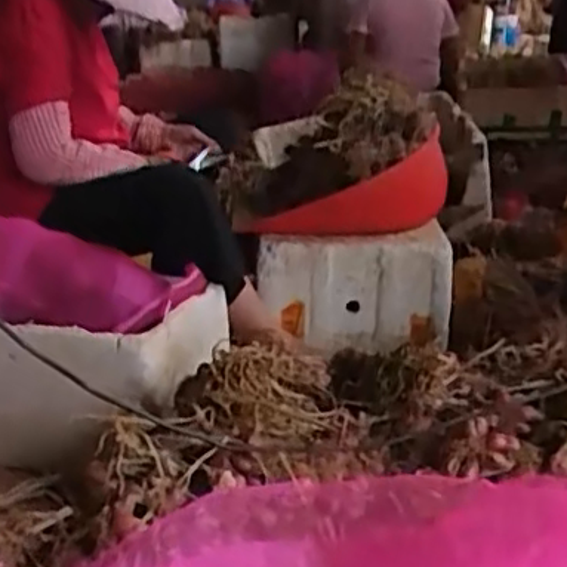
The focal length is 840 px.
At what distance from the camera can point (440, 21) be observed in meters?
2.491

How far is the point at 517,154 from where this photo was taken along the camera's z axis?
102.70 inches

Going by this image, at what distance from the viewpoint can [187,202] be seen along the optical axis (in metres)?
1.495

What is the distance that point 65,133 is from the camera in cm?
157.5

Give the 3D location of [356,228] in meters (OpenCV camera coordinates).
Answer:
(0.140, -0.106, 1.632)

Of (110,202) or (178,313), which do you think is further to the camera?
(110,202)

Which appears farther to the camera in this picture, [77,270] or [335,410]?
[77,270]

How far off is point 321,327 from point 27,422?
622 millimetres

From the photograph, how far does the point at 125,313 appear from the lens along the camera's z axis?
1.382m

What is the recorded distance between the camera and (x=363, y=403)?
1.103m

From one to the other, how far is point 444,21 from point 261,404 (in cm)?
184.3

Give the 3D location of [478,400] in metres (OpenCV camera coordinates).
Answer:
(0.251, 0.151, 1.090)

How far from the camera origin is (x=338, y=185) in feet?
5.135

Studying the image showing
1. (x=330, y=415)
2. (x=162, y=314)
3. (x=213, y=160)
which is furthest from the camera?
(x=213, y=160)

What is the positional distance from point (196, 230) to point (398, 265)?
37.7 cm

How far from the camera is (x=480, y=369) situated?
117.6cm

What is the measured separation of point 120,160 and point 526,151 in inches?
57.77

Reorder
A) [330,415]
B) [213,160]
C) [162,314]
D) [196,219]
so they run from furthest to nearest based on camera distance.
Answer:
[213,160], [196,219], [162,314], [330,415]

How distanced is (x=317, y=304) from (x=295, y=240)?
0.465ft

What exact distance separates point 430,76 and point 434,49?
4.93 inches

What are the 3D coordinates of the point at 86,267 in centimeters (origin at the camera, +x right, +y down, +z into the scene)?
(-33.4, -2.8, 140.6)

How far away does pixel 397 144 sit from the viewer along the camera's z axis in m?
1.485
